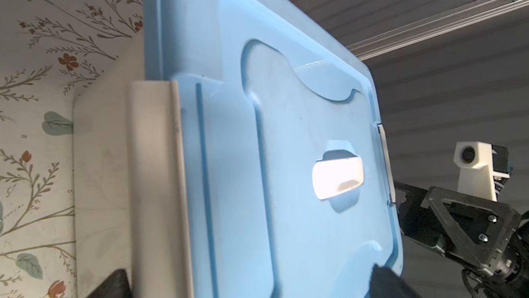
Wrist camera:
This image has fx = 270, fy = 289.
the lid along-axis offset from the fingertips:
88 millimetres.
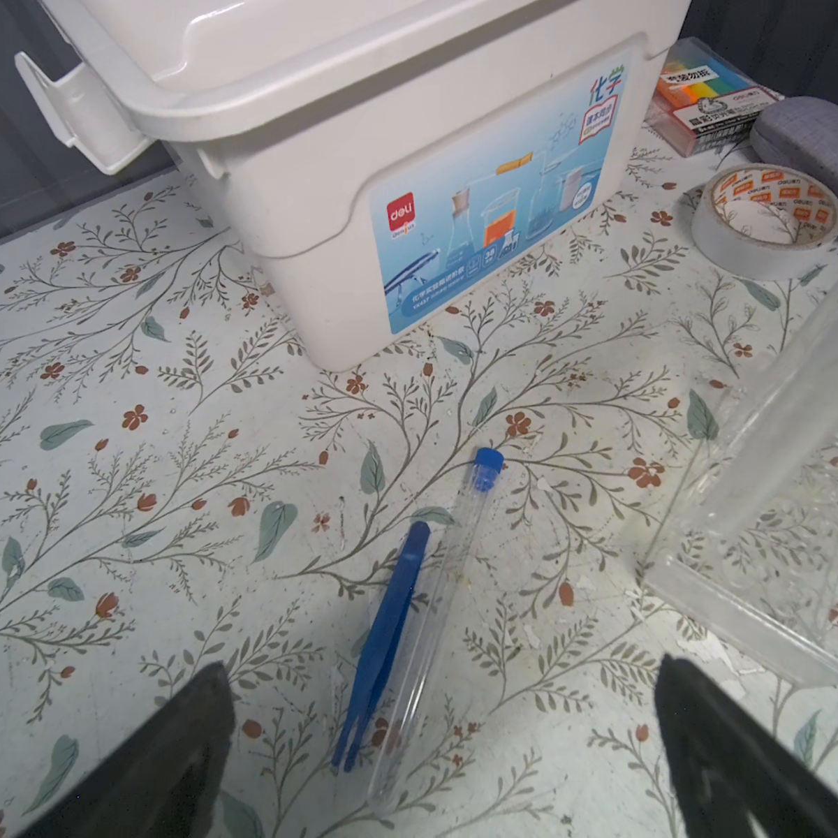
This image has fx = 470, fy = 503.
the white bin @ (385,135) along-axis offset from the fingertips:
166 millimetres.
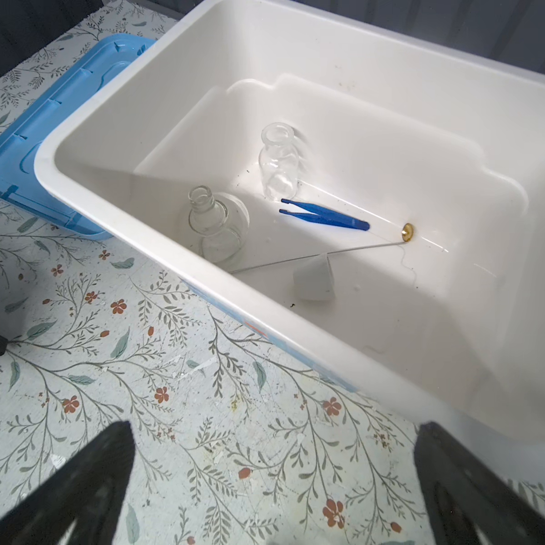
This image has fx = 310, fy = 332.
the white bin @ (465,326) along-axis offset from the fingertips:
134 millimetres.
